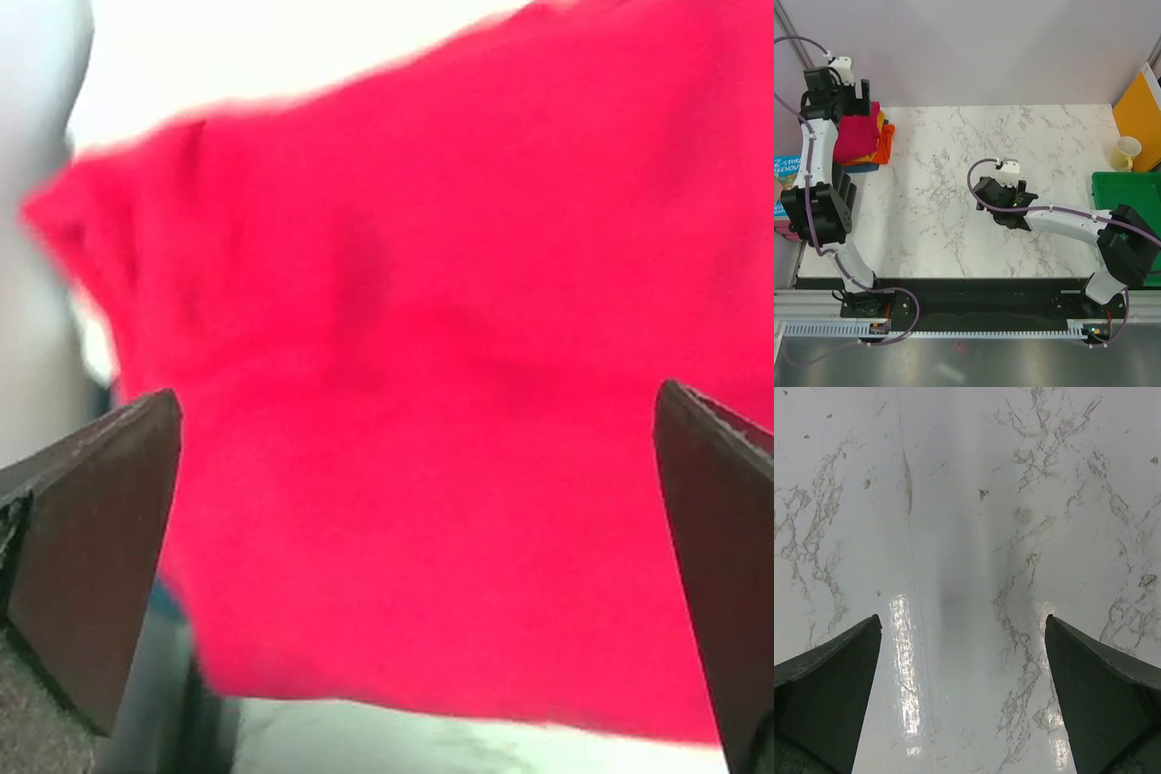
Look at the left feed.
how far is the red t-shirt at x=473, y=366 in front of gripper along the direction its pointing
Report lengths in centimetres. 6.5 cm
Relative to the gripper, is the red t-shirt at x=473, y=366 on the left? no
